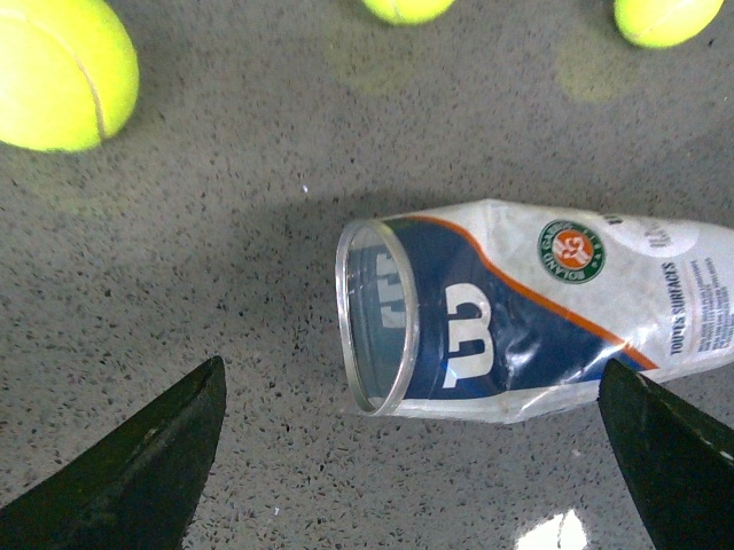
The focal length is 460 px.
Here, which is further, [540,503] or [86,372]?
[540,503]

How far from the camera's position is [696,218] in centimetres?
30.9

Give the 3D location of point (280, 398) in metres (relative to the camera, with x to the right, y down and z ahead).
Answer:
(-0.037, 0.050, 0.198)

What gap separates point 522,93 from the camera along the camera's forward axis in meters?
0.290

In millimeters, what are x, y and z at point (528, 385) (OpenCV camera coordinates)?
(61, 39, 172)

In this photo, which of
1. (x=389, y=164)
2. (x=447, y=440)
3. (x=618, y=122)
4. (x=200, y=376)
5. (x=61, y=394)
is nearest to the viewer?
(x=200, y=376)

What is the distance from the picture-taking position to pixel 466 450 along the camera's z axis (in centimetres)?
21.5

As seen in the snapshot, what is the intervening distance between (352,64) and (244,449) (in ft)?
0.682

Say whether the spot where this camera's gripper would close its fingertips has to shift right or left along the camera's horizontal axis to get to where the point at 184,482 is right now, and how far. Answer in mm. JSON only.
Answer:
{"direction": "left", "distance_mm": 42}

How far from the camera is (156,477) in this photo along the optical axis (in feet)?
0.244

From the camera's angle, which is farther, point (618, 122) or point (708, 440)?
point (618, 122)

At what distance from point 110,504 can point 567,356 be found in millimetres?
160

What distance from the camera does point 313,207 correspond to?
0.742 ft

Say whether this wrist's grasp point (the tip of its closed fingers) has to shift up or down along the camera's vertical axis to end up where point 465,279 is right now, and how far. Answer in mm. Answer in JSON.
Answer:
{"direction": "up", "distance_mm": 22}

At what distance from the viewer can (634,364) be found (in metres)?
0.188

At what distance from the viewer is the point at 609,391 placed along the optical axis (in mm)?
99

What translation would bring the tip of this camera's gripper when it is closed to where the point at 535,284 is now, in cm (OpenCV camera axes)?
(5.8, -2.0, 7.8)

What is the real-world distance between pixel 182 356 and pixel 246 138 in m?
0.110

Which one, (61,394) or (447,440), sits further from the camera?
(447,440)

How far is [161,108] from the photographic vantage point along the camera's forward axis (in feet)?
0.713

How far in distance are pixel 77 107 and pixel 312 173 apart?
10.3 cm

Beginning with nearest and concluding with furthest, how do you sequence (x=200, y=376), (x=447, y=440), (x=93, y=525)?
(x=93, y=525), (x=200, y=376), (x=447, y=440)

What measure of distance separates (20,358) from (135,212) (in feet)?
0.239

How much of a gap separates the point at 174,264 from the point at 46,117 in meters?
0.071

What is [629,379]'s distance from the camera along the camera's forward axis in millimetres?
93

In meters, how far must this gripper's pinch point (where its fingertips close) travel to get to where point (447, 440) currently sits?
0.127

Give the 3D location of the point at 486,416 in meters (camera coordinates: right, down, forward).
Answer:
(0.045, 0.051, 0.172)
